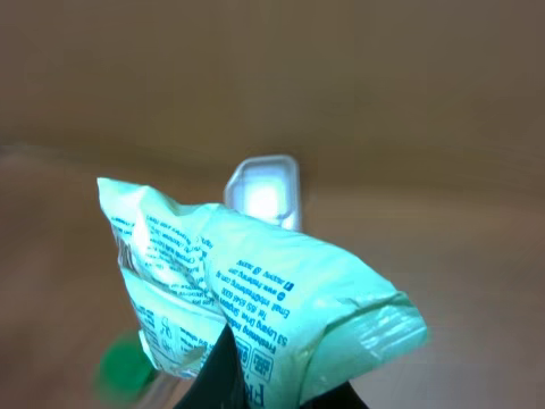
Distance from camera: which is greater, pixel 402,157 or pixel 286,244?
Pixel 402,157.
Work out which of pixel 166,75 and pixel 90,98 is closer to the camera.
Pixel 166,75.
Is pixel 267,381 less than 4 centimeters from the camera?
No.
